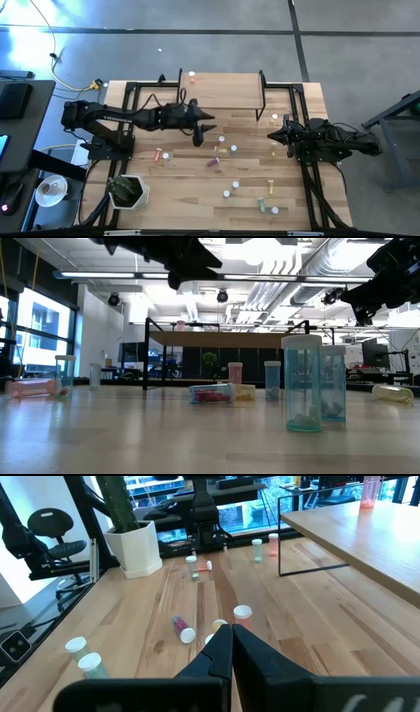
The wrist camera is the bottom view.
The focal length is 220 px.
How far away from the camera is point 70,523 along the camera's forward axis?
2.552 meters

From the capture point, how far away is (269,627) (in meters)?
0.376

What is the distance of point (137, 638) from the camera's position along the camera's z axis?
0.408 meters

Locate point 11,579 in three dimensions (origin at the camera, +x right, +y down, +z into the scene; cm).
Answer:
(-228.7, -16.3, 254.3)

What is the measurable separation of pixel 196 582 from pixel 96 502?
41.1 centimetres

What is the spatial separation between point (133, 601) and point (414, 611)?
1.819ft

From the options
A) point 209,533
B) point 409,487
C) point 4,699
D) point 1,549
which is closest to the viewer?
point 4,699

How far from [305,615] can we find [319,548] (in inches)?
13.39

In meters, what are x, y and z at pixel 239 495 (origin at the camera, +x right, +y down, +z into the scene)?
(0.139, -0.470, 1.044)

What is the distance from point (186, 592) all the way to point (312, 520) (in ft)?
1.004

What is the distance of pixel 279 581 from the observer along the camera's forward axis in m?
0.508

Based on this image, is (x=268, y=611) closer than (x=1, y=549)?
Yes

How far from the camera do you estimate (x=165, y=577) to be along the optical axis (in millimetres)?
622

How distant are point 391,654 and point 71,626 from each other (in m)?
0.581

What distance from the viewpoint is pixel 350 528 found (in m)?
0.318

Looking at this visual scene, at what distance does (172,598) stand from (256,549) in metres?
0.269

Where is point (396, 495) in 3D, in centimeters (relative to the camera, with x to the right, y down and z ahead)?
(272.7, -144.8, 313.3)

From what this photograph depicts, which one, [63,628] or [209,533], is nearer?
[63,628]

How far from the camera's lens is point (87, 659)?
284 mm

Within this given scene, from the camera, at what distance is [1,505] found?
2.088 feet

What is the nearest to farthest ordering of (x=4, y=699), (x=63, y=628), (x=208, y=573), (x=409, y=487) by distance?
(x=4, y=699) < (x=63, y=628) < (x=208, y=573) < (x=409, y=487)

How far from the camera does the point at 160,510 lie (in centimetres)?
110.3

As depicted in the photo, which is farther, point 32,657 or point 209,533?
point 209,533
